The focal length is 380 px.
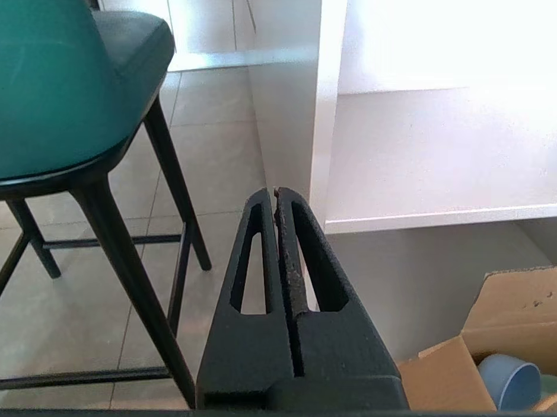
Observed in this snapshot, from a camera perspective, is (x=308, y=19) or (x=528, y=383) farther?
(x=528, y=383)

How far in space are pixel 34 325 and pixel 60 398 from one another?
0.693 ft

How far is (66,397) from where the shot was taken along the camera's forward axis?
70.0 cm

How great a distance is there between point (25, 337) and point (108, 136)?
2.279ft

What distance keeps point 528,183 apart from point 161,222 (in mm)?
910

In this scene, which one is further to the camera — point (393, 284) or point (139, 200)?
point (139, 200)

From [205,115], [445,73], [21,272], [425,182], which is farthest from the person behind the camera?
[205,115]

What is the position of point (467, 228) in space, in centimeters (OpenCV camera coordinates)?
(42.1, 4.5, 88.1)

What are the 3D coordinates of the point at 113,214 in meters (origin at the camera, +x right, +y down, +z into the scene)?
(-0.199, 0.007, 0.440)

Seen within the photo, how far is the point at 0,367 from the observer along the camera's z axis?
0.74 m

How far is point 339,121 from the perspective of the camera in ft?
1.89

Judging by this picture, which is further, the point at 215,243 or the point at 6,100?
the point at 215,243

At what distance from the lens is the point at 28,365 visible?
2.448 ft

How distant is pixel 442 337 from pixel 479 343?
0.09 meters

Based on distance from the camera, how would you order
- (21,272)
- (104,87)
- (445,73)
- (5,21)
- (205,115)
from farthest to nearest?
(205,115), (21,272), (445,73), (104,87), (5,21)

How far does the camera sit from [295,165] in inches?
18.49

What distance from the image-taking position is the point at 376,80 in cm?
65.0

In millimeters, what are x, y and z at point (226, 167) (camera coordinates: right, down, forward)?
(-182, -141, 1319)

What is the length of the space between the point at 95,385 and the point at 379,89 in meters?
0.78

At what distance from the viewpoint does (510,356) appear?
592 mm

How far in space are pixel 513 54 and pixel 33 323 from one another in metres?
1.10

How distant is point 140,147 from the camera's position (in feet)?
4.72

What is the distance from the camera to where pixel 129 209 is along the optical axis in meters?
1.15
